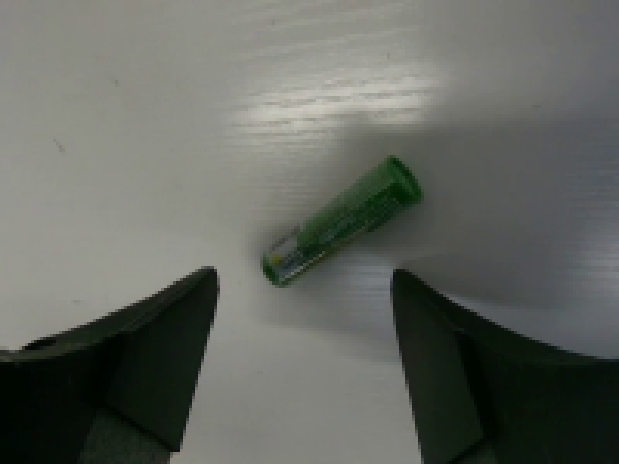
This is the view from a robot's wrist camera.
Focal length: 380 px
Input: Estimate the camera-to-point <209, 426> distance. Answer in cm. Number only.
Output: 22.6
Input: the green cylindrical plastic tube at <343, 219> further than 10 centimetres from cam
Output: Yes.
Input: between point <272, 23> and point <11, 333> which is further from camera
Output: point <11, 333>
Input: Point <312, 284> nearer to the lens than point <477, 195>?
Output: No.
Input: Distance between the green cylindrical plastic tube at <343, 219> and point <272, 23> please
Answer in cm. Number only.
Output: 7.3
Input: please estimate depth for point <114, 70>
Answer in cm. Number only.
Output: 15.8
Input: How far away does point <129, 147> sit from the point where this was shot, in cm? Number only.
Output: 17.0
